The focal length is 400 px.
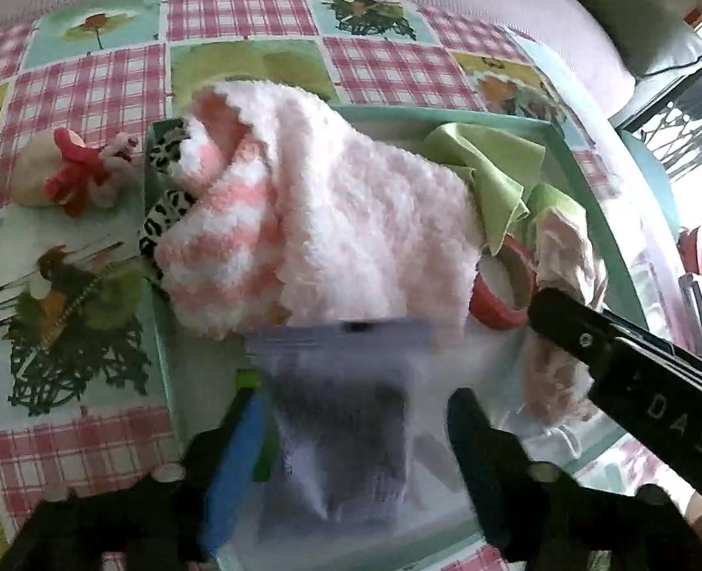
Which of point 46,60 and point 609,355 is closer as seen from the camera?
point 609,355

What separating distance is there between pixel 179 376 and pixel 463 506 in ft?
0.482

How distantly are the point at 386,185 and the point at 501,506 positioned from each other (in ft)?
0.451

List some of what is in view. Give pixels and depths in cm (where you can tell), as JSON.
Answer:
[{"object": "clear zip bag", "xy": [342, 420]}, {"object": "checked tablecloth", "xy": [95, 96], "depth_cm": 19.0}, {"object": "teal-rimmed tray", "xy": [158, 317], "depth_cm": 15.3}, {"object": "red bow", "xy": [61, 178], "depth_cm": 15.3}, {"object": "red tape roll", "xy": [503, 284], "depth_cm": 22.2}]

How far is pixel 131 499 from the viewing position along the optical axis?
6.9cm

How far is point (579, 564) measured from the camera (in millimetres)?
47

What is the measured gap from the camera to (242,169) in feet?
0.472

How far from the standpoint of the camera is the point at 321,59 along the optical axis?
0.263 metres

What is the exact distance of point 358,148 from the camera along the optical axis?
0.173 metres

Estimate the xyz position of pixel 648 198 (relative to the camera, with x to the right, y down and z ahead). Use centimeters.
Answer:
(36.5, -10.8, 37.8)

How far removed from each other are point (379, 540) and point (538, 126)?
0.316m

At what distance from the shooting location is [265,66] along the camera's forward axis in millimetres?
242

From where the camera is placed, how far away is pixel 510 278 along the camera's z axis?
0.224m

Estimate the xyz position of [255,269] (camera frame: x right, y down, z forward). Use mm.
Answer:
(-36, -6, 145)

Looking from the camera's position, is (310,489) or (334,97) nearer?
(310,489)

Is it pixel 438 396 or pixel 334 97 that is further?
pixel 334 97

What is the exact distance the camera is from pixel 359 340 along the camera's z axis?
14.8 centimetres

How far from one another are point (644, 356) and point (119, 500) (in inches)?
6.69
